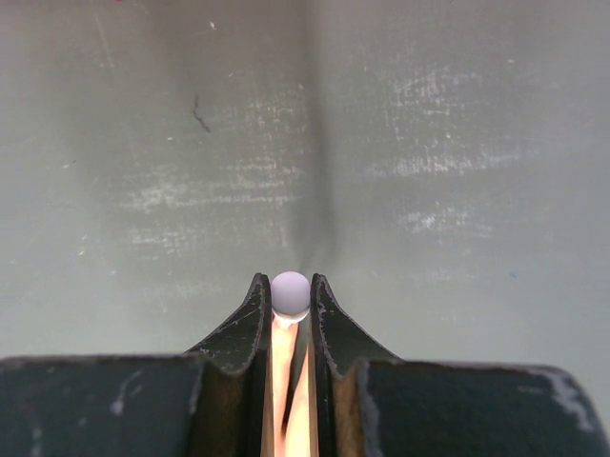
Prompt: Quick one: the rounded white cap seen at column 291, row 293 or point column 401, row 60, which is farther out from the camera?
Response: Point column 401, row 60 is deeper.

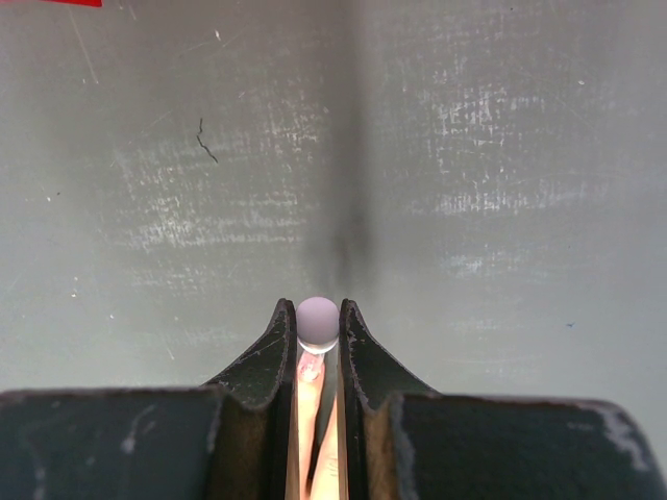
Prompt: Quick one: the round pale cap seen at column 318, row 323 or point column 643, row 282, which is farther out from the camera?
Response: Point column 643, row 282 is deeper.

